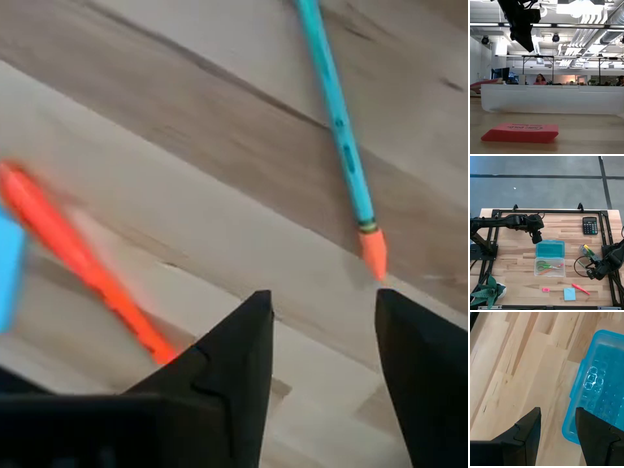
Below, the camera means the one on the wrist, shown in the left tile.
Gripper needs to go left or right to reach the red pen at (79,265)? Left, as far as I can tell.
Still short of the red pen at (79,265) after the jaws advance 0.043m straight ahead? Yes
